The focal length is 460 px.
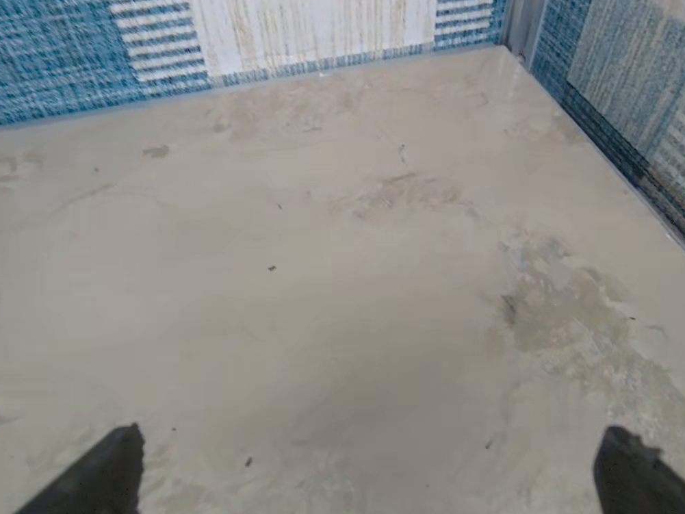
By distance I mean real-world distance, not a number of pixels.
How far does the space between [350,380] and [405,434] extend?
0.04 m

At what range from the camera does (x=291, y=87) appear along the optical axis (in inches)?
17.80

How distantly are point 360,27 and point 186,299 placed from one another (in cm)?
32.9

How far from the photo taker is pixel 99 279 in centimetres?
33.3

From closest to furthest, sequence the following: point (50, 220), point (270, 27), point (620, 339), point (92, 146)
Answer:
1. point (620, 339)
2. point (50, 220)
3. point (92, 146)
4. point (270, 27)

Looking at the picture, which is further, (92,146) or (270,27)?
(270,27)

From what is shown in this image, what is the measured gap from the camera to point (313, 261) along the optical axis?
0.33 metres

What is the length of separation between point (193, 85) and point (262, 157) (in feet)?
0.53

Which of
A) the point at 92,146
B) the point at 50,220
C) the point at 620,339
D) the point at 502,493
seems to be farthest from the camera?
the point at 92,146

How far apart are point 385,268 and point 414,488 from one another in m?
0.13

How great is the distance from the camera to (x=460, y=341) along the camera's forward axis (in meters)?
0.29

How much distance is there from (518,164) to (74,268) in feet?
1.14

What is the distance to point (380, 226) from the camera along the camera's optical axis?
0.35 meters

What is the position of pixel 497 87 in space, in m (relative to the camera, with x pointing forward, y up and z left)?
(0.439, 0.160, -0.155)

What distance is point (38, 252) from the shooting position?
0.35 m

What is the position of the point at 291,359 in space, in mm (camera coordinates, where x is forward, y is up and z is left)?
(292, -56, 30)

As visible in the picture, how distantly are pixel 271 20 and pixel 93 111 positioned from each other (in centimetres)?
19.6

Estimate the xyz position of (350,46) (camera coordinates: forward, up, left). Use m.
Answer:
(0.494, 0.221, -0.009)

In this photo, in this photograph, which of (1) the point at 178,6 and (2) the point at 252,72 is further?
(2) the point at 252,72

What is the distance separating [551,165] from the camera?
0.37 m

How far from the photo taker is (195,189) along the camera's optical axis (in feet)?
1.25

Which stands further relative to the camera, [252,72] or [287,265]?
[252,72]

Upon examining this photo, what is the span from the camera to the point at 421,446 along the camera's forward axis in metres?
0.26
